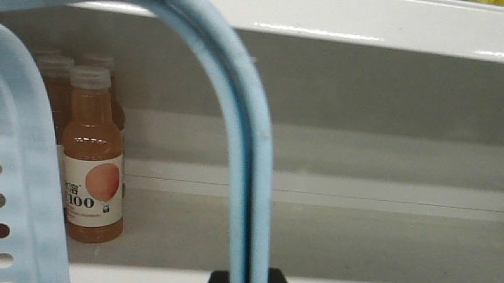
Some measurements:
A ruler laid along the orange drink bottle would read about 0.191 m.
Out of the orange drink bottle and the light blue basket, closest to the camera is the light blue basket.
